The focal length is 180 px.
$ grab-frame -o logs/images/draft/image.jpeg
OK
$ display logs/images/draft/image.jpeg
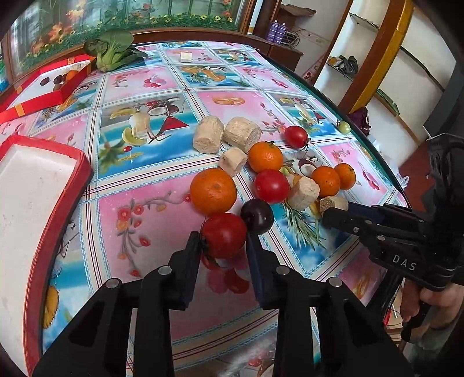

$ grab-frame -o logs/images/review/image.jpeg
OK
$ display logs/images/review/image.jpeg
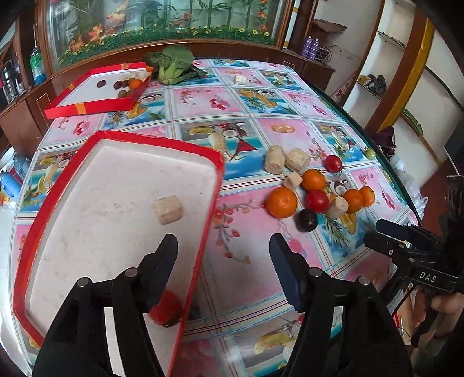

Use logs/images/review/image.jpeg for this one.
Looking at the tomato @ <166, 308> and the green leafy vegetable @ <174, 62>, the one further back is the green leafy vegetable.
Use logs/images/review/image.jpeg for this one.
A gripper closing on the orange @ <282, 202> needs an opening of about 38 mm.
